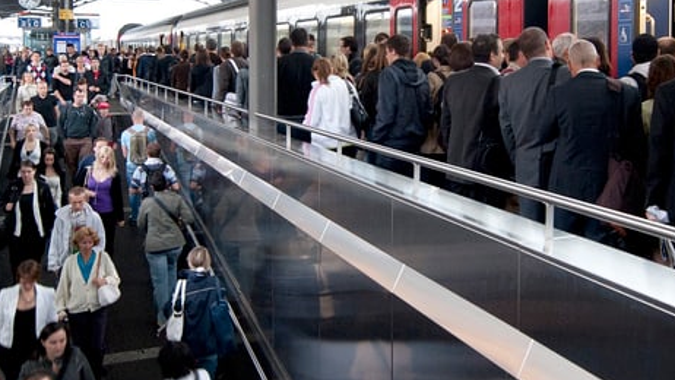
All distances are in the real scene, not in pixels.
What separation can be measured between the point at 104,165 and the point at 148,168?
861mm

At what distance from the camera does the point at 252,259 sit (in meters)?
9.27

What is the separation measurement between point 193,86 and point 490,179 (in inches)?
458

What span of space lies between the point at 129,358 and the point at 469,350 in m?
6.32

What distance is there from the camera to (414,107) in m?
7.44

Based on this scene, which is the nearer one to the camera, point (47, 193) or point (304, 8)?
point (47, 193)

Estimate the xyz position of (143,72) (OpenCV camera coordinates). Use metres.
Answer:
(-5.12, -3.11, 24.46)

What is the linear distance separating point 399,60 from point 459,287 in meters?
3.54

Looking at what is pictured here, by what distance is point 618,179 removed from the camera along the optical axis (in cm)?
522

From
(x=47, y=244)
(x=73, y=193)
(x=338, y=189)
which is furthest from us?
(x=47, y=244)

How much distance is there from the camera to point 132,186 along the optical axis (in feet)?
44.4

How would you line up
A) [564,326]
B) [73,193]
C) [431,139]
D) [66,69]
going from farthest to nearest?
[66,69]
[73,193]
[431,139]
[564,326]

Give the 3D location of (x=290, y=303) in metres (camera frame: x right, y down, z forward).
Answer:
(-0.39, 0.94, 7.62)

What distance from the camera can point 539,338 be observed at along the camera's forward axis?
3474 mm

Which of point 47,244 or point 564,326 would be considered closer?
point 564,326

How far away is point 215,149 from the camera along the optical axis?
37.2 ft

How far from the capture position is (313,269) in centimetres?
684

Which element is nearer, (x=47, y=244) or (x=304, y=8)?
(x=47, y=244)

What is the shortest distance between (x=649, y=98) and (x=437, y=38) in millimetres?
7680

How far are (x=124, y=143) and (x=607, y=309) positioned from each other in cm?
1226

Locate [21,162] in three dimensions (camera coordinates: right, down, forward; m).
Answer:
(-3.87, -0.33, 11.35)

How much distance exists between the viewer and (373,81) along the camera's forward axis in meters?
8.39

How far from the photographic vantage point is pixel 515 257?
3.66 m
